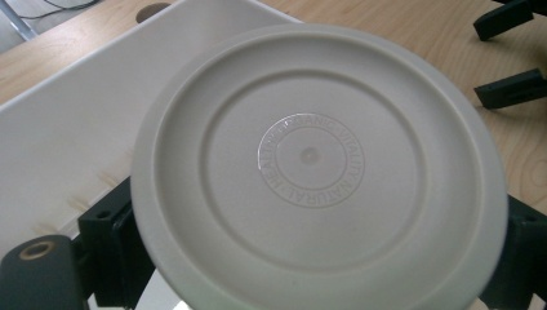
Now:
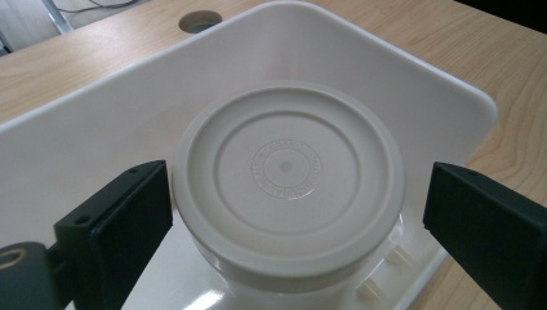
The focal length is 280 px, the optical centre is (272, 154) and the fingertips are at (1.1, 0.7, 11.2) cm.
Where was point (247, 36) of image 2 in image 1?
[182, 22]
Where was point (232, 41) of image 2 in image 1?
[171, 27]
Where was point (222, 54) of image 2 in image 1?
[164, 39]
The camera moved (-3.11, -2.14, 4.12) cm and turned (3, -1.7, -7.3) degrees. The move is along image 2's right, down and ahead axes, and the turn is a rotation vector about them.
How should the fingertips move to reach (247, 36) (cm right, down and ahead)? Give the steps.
Same point in image 1: (182, 22)
Lens distortion: small
Corrected for the turn = (182, 22) rotated by (-3, 1.7, 7.3) degrees = (209, 31)
Shift in x = 209 - 247 = -38 px
Pixels from centre = 209 - 272 = -63 px
Depth = (focal length * move right - pixels from centre * move ahead) / shift = (280 * (-3.11) - (-63) * 4.12) / (-38) = (-870.8 - (-259.56)) / (-38) = -611.24 / (-38) = 16.1 cm
Right of the camera = (x - centre x) * depth / focal length = (247 - 272) * 16.1 / 280 = -1.4 cm
Down from the camera = (y - centre y) * depth / focal length = (36 - 154) * 16.1 / 280 = -6.8 cm
Offset = (right, down, depth) - fingertips = (-1.4, -6.8, 16.1) - (1.1, 0.7, 11.2) = (-2.5, -7.5, 4.9) cm
Between the fingers? no
